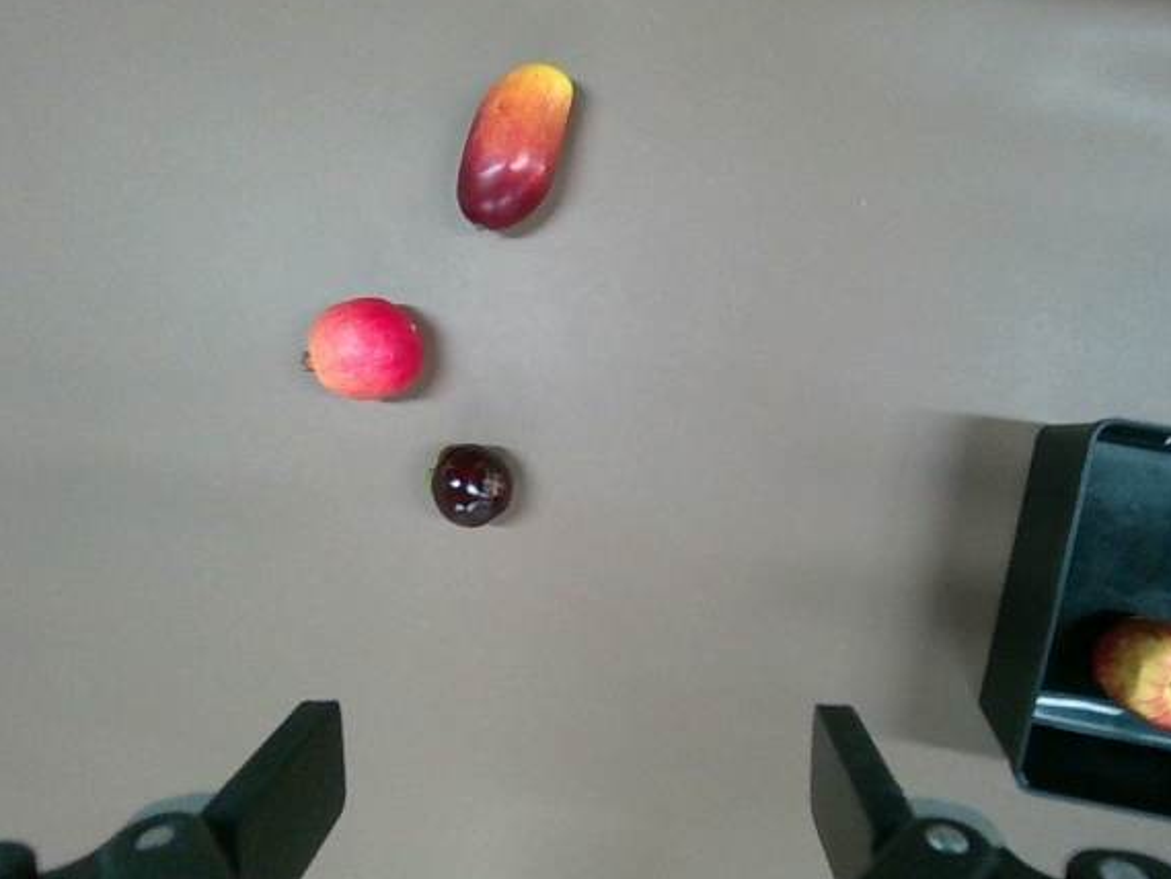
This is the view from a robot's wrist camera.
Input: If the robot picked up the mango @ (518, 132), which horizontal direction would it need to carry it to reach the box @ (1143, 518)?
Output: Right.
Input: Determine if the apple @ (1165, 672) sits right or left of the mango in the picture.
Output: Right.
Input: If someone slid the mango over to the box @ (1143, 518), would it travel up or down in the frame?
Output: Down.
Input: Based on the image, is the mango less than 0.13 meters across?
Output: Yes.
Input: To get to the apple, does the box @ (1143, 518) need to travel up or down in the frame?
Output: Down.
